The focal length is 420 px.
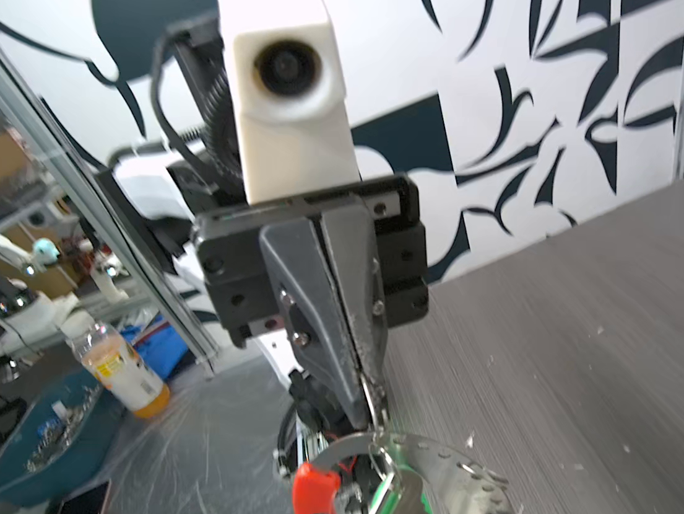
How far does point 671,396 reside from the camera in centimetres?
42.6

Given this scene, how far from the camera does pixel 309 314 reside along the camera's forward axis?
0.499ft

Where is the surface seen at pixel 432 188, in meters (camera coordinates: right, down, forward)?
(0.171, -0.116, 0.767)

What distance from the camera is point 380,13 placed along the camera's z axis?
0.638 m

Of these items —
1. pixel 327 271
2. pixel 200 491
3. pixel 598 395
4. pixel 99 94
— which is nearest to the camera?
pixel 327 271

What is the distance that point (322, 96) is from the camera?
14.7 cm

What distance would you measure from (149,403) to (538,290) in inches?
27.18

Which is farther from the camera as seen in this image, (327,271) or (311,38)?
(327,271)

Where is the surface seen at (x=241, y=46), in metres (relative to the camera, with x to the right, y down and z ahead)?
(-0.027, -0.055, 0.131)

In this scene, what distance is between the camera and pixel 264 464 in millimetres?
592

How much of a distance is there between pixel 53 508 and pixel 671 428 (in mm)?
852

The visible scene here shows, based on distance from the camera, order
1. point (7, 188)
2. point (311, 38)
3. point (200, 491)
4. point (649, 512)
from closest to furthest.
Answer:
1. point (311, 38)
2. point (649, 512)
3. point (200, 491)
4. point (7, 188)

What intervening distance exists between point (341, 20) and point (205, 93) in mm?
479

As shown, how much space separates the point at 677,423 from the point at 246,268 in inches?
19.65

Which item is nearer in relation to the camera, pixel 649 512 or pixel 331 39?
pixel 331 39

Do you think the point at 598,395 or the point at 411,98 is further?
the point at 411,98

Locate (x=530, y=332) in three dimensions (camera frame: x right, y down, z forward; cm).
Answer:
(28.8, 10.8, 58.9)

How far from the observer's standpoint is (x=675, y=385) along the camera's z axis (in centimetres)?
43.3

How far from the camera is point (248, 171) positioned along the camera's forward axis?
0.591 feet

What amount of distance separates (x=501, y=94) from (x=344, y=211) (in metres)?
0.642

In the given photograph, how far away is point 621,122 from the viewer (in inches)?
29.07

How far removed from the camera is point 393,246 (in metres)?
0.201

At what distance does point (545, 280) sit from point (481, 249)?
0.612 ft
